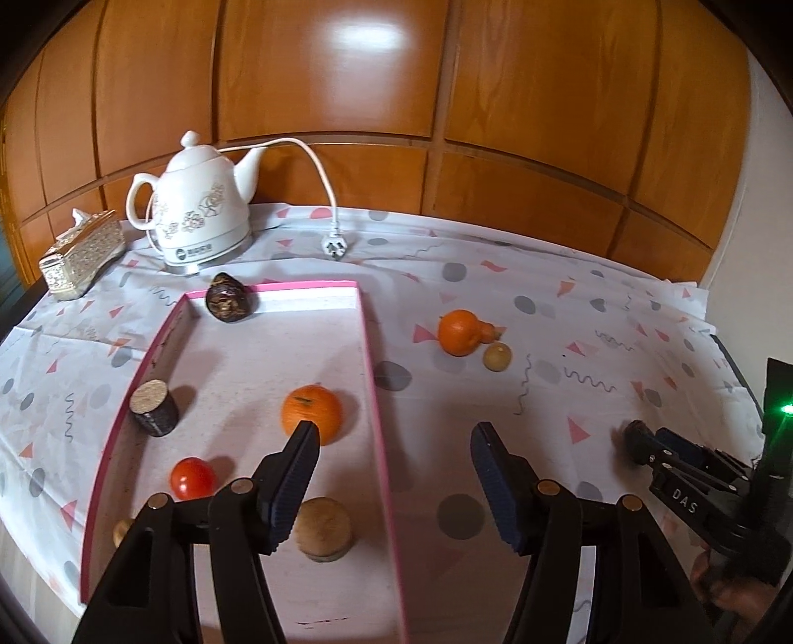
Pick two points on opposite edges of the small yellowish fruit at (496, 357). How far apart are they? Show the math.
Actual span ≈ 2.7 cm
Edge pixels: (489, 370), (505, 344)
Span in the image = √((505 - 489)² + (370 - 344)²) = 31 px
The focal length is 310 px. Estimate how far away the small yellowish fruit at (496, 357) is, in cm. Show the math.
Distance from the camera = focal length · actual span / span in the image = 310 · 2.7 / 31 = 27.0 cm
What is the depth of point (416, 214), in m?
0.476
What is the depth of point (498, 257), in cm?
42.7
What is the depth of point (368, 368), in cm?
20.7
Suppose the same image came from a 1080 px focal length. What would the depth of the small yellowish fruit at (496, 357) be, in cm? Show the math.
Distance from the camera = focal length · actual span / span in the image = 1080 · 2.7 / 31 = 94.1 cm
